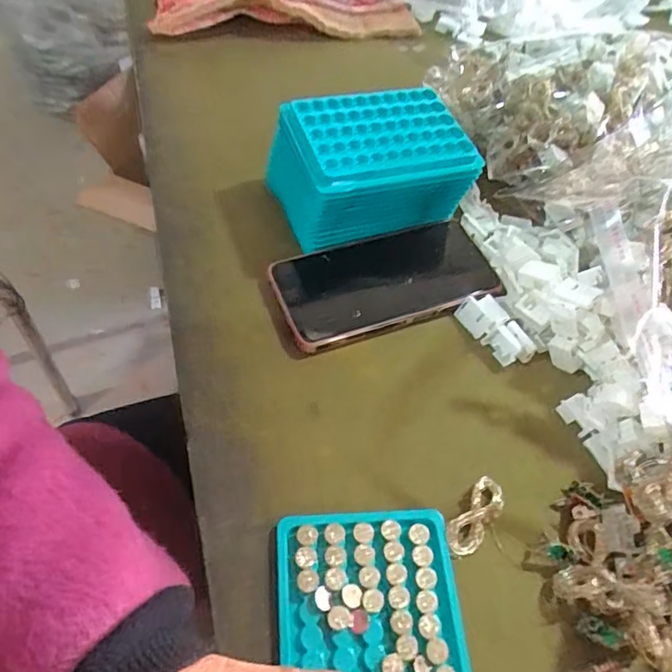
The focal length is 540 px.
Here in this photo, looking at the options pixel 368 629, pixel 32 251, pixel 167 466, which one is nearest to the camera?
pixel 368 629

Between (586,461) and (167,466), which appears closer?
(586,461)

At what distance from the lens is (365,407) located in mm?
351

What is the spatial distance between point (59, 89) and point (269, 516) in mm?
1487

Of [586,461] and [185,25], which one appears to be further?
[185,25]

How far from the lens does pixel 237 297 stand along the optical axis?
0.392 metres

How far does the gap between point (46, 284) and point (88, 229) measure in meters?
0.192

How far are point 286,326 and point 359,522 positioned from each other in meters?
0.140

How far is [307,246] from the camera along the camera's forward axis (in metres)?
0.395

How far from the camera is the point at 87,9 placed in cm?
141.7

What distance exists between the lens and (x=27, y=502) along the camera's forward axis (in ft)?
0.707

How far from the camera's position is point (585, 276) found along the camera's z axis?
1.254 feet

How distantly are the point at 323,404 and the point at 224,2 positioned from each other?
1.392 feet

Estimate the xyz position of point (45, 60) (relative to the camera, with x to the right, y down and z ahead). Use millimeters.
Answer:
(-731, -693, 1360)

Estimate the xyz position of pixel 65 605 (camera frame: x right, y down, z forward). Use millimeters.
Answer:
(-98, 98, 196)

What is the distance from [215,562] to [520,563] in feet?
0.568

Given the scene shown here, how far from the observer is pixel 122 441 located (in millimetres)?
487

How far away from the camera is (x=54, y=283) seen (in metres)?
1.225

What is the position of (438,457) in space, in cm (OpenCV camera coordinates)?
(6.4, 7.6, 33.9)

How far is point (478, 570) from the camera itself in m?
0.307

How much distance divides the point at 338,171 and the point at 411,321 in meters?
0.116

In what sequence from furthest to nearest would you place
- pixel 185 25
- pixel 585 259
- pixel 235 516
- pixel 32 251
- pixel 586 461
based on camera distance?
pixel 32 251
pixel 185 25
pixel 585 259
pixel 586 461
pixel 235 516
